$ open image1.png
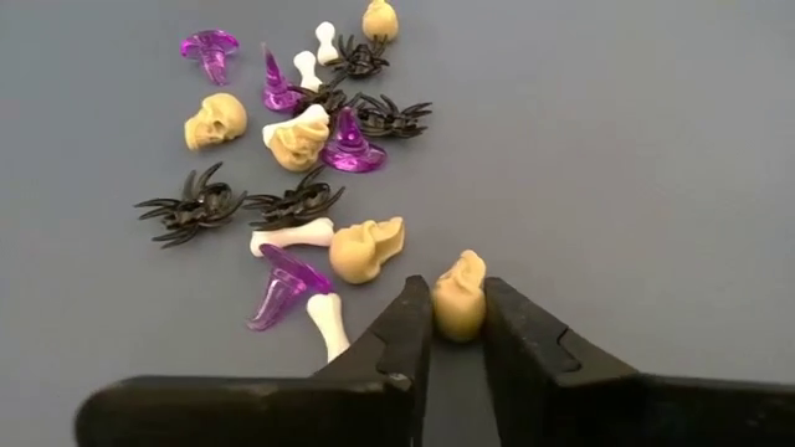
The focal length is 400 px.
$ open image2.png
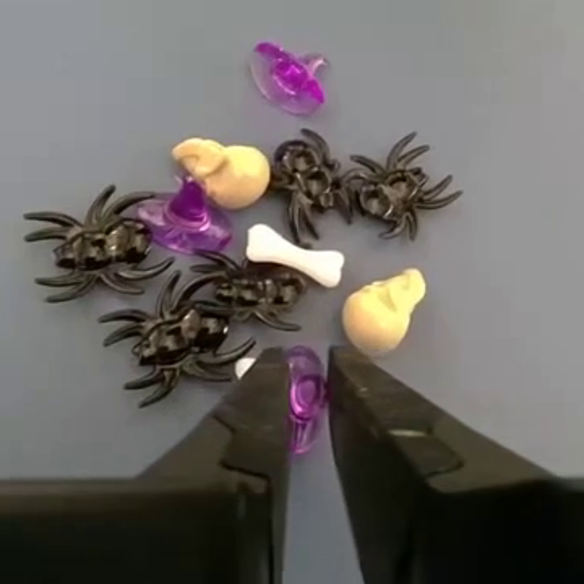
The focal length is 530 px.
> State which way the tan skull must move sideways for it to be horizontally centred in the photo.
left
